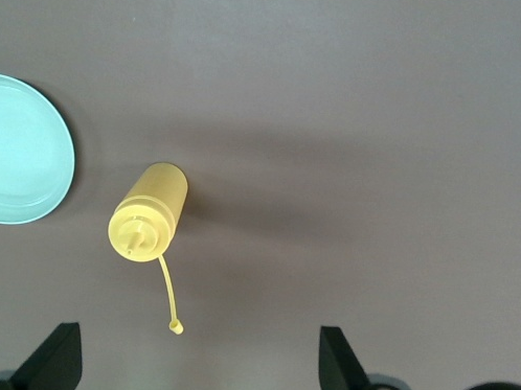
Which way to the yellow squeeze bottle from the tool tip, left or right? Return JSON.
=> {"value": "left"}
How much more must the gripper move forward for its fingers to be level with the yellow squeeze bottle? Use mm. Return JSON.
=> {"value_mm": 221}
